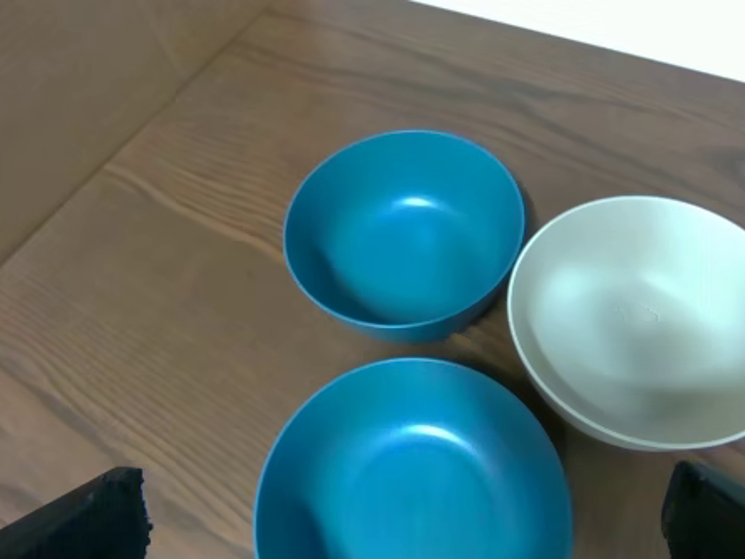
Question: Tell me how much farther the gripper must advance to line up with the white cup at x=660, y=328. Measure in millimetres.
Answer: approximately 265 mm

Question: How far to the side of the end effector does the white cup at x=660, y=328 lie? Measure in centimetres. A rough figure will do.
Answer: right: 19 cm

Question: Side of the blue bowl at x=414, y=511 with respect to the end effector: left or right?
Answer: right

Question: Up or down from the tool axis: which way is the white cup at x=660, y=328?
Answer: down

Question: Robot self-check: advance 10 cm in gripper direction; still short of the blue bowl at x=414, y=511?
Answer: yes

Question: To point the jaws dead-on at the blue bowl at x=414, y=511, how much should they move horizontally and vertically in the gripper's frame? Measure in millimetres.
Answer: right: 13 mm / down: 194 mm

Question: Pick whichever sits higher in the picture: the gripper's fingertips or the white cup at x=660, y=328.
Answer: the white cup at x=660, y=328

